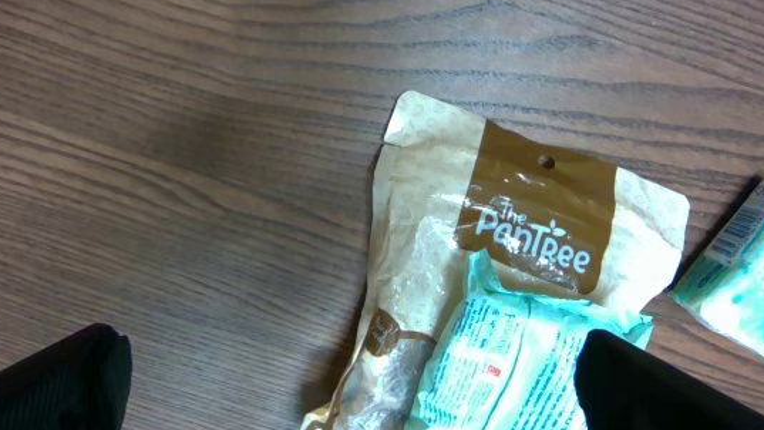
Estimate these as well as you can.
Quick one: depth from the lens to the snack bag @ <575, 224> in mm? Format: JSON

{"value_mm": 209}

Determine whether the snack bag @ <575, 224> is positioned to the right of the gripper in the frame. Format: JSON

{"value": true}

